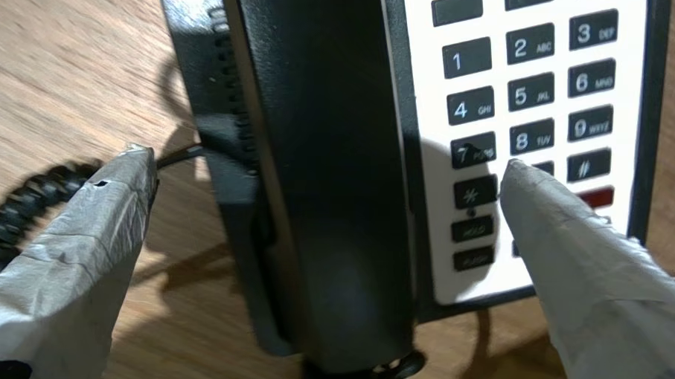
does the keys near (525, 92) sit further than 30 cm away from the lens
Nope.

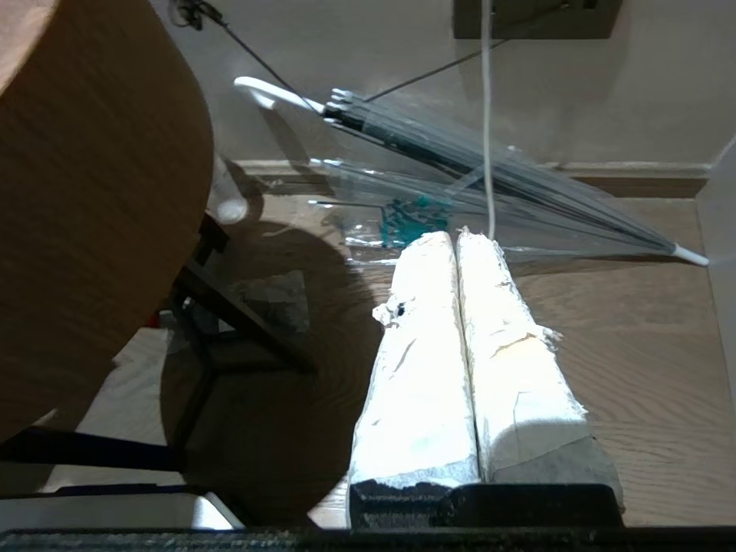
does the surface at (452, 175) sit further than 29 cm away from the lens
Yep.

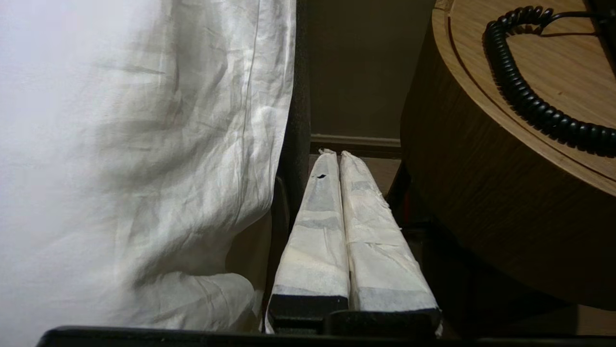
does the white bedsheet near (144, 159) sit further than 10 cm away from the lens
Yep.

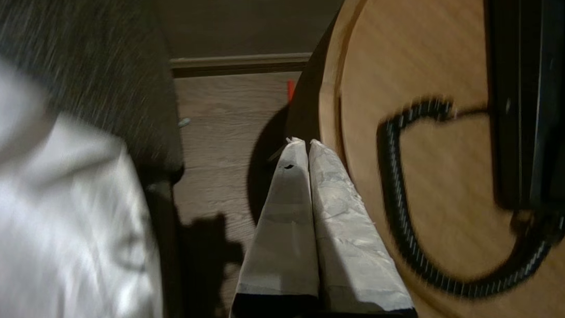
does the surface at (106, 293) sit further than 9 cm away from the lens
Yep.

